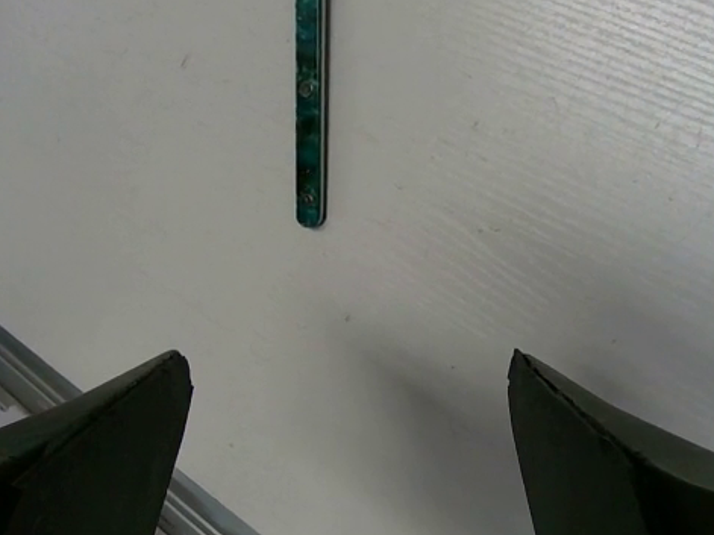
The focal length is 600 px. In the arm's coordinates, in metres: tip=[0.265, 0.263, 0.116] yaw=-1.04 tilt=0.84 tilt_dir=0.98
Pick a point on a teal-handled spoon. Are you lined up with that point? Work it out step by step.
Teal-handled spoon: at (310, 79)
Spot straight below the gripper: (468, 306)
Gap right in the picture ≈ -0.067 m
Gap up in the picture ≈ 0.091 m
Picture right, in the arm's axes = (cos(yaw), sin(yaw)) = (cos(-1.04), sin(-1.04)) = (0.506, -0.862)
Picture up, in the arm's axes = (-sin(yaw), cos(yaw)) = (0.862, 0.506)
Move = gap right × picture right + gap up × picture up = -0.067 × (0.506, -0.862) + 0.091 × (0.862, 0.506) = (0.045, 0.104) m
Target = tip + move = (0.265, 0.263) + (0.045, 0.104) = (0.310, 0.367) m
Length of the move = √(0.045² + 0.104²) = 0.113 m
Lined up (within 0.02 m)? 0.113 ≥ 0.02, so no
